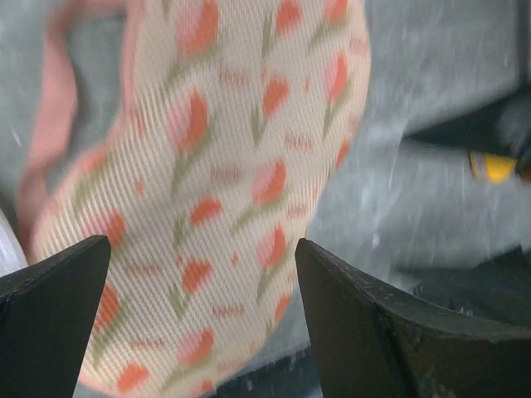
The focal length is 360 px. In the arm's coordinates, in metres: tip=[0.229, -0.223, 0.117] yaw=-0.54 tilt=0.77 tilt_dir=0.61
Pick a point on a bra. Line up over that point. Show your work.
Bra: pixel (196, 186)
Spot straight below the gripper: (167, 212)
Error right in the picture: about 0.016 m
Error up in the picture: about 0.014 m
Picture right, in the arm's axes = (cos(yaw), sin(yaw)) = (cos(-0.54), sin(-0.54)) = (0.858, -0.514)
Picture up, in the arm's axes = (-sin(yaw), cos(yaw)) = (0.514, 0.858)
Move = error right * picture right + error up * picture up = 0.016 * (0.858, -0.514) + 0.014 * (0.514, 0.858) = (0.021, 0.004) m
New position = tip + move = (0.229, -0.223) + (0.021, 0.004) = (0.250, -0.219) m
Distance to move = sqrt(0.021^2 + 0.004^2) = 0.021 m
Lined up before moving (within 0.02 m)? 0.021 >= 0.02, so no
